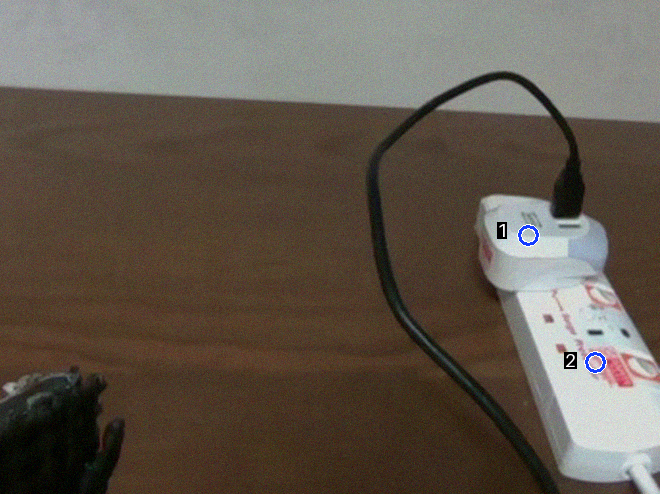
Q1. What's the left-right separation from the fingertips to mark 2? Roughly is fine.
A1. 4 inches to the right

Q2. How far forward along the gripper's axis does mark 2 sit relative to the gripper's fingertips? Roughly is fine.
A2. around 7 inches

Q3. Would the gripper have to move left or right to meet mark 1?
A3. right

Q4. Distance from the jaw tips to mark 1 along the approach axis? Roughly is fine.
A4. around 9 inches

